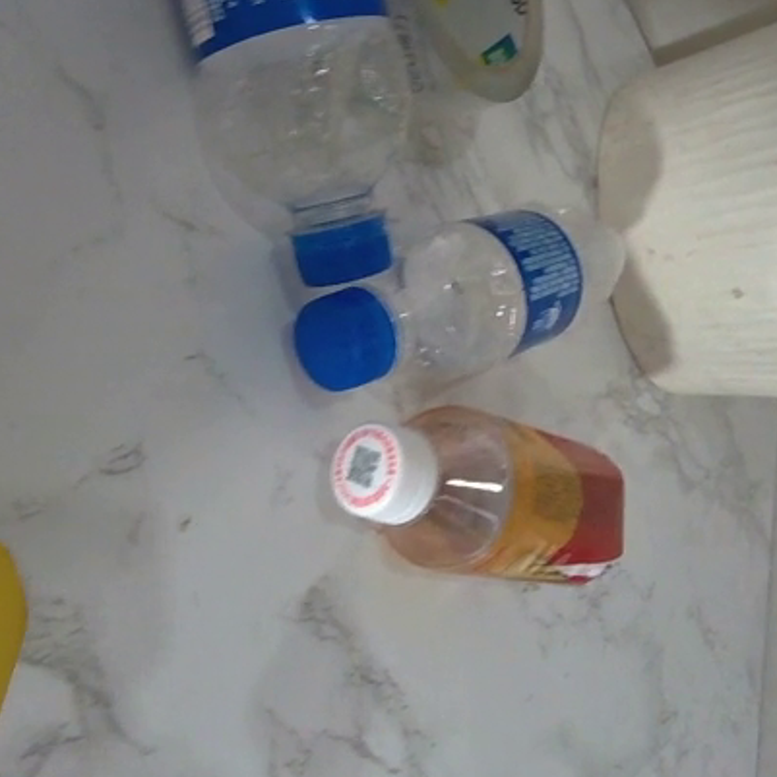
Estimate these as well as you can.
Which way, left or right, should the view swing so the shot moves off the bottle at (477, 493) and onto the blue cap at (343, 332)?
left
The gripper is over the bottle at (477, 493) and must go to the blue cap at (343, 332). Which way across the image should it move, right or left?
left
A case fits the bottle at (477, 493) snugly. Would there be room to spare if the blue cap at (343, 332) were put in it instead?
yes
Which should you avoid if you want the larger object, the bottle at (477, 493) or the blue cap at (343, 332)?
the blue cap
